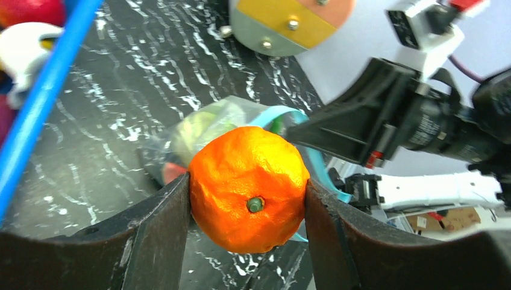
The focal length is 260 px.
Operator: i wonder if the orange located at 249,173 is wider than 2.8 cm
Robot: Yes
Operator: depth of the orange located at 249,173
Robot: The orange located at 249,173 sits about 12.5 cm away.
